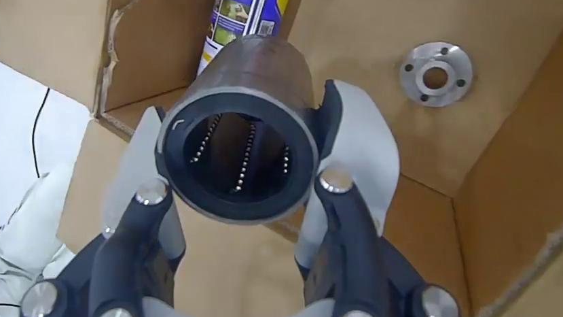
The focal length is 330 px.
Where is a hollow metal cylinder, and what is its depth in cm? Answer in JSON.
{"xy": [235, 149], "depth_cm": 12.7}
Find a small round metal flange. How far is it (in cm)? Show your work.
Position in the image: (438, 70)
Edge pixels: (400, 74), (473, 74)
Size in the image = 473 - 400 = 73 px
Actual size: about 6.1 cm
Depth = focal length * actual size / size in the image = 330 * 6.1 / 73 = 27.6 cm
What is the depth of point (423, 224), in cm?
25.6
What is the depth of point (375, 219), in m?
0.084
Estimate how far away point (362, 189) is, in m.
0.085
